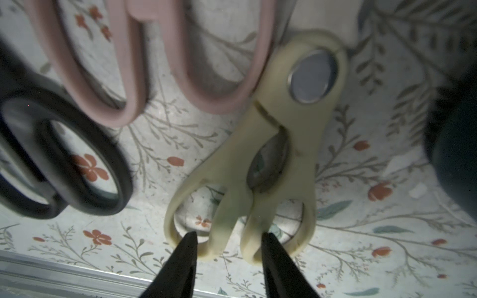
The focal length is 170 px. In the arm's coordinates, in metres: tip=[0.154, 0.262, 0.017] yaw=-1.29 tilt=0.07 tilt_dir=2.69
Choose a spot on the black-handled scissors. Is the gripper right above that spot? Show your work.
Black-handled scissors: at (40, 170)
Spot straight below the gripper: (232, 239)
Offset right in the picture: about -0.098 m
Offset up in the picture: about 0.038 m
Picture right, in the arm's axes = (cos(yaw), sin(yaw)) = (cos(-1.29), sin(-1.29)) = (0.277, -0.961)
Picture up, in the arm's axes = (-sin(yaw), cos(yaw)) = (0.961, 0.277)
Move = offset right * picture right + offset up * picture up = -0.098 * (0.277, -0.961) + 0.038 * (0.961, 0.277) = (0.009, 0.105) m
New position = tip + move = (0.154, 0.262) + (0.009, 0.105) = (0.163, 0.367) m
Length of the move = sqrt(0.009^2 + 0.105^2) = 0.105 m
Lined up (within 0.02 m)? 0.105 >= 0.02, so no
